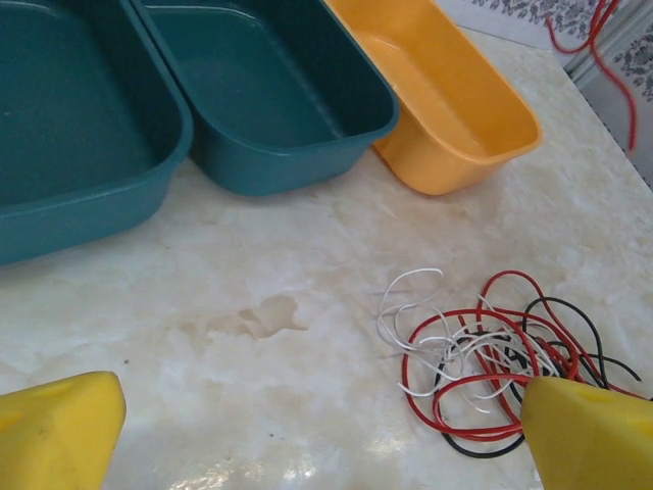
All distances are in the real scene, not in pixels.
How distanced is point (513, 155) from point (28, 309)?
36.2 centimetres

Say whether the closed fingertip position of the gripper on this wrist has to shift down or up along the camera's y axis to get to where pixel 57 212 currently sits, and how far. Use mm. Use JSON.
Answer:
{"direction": "up", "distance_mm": 50}

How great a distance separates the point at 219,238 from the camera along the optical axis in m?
0.272

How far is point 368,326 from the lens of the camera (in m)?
0.280

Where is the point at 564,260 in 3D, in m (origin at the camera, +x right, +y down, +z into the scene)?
(0.249, 0.013, 0.404)

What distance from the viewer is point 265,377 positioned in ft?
0.776

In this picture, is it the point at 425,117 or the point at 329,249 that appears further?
the point at 425,117

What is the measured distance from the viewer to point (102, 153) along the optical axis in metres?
0.265

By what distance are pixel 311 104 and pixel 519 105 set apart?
20.9 cm

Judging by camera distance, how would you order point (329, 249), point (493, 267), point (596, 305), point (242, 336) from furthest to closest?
point (596, 305), point (493, 267), point (329, 249), point (242, 336)

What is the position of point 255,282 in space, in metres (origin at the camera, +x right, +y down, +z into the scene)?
(-0.042, 0.022, 0.265)

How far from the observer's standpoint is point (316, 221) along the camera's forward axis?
310mm

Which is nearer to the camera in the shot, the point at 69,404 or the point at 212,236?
the point at 69,404

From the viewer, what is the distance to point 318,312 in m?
0.271

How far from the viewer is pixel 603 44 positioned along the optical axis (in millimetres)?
679

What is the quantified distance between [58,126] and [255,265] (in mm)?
160

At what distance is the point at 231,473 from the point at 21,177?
209 millimetres

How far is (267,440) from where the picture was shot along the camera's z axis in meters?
0.220

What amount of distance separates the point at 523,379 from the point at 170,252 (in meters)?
0.255

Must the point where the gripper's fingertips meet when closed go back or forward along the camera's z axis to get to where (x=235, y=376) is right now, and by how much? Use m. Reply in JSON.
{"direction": "forward", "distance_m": 0.137}

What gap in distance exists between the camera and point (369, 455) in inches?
9.27

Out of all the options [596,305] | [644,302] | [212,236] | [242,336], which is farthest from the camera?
[644,302]

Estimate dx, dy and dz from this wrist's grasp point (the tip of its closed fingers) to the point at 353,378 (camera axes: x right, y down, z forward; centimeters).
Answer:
(2.1, 4.9, 16.3)

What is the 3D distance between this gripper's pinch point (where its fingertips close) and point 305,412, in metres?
0.154

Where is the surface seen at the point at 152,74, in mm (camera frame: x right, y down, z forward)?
(-102, -106, 243)

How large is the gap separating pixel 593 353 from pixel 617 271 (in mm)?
132

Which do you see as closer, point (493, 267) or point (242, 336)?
point (242, 336)
